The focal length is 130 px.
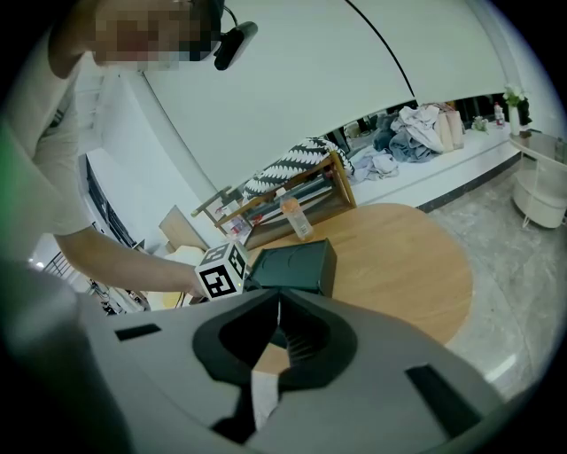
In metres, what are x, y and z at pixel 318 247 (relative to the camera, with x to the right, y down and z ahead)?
(0.097, 0.059, 0.343)

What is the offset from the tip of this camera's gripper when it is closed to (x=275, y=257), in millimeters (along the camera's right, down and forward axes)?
(-12, 49, 311)

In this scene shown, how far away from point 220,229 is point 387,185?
1.03m

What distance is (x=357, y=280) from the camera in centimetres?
27.9

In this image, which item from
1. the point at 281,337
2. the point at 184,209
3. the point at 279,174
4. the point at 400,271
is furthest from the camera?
the point at 184,209

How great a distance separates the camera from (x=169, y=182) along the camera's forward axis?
0.97m

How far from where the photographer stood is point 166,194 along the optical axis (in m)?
1.06

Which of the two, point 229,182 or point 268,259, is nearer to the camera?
point 268,259

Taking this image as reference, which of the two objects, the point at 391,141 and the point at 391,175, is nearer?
the point at 391,175

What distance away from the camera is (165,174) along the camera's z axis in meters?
0.93

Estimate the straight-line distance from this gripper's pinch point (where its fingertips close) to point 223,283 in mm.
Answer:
135

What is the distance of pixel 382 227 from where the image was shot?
35.1 centimetres

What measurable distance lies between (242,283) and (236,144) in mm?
1035

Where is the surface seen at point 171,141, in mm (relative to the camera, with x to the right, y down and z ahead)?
(-972, -742, 862)

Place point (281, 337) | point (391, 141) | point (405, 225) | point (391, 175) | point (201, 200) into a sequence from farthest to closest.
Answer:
1. point (201, 200)
2. point (391, 141)
3. point (391, 175)
4. point (405, 225)
5. point (281, 337)

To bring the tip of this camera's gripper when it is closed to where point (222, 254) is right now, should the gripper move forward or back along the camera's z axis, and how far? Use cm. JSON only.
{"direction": "forward", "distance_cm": 10.7}

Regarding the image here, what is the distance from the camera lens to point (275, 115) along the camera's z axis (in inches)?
29.55

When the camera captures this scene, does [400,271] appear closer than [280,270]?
Yes

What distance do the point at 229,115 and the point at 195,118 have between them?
1.111ft

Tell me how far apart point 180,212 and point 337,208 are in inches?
54.28

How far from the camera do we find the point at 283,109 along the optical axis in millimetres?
720

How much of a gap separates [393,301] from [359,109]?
1.02m

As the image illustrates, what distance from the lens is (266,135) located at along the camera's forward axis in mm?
834

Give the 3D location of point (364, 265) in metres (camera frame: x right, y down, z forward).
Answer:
(0.208, 0.100, 0.297)

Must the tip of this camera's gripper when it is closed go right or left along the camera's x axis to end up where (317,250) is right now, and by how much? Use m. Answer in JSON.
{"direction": "right", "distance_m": 0.100}

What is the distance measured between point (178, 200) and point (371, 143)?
76.91 inches

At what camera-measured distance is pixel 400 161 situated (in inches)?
26.29
